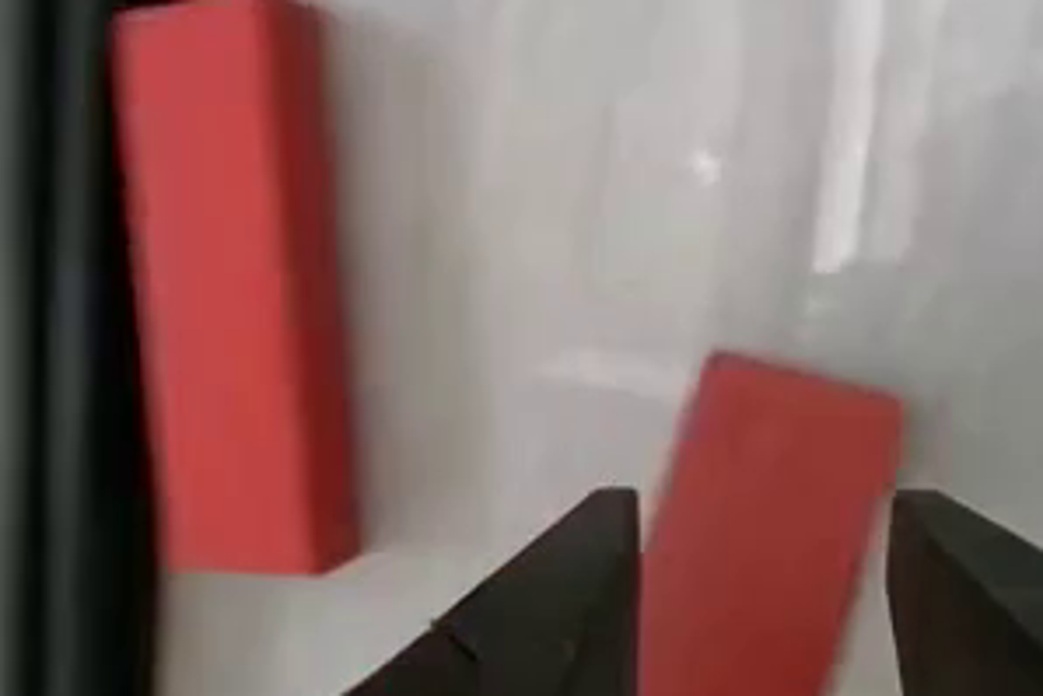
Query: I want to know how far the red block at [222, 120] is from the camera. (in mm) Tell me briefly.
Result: 168 millimetres, roughly.
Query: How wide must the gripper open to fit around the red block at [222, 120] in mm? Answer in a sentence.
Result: My estimate is 31 millimetres.
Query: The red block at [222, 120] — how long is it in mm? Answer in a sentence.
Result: It measures roughly 87 millimetres.
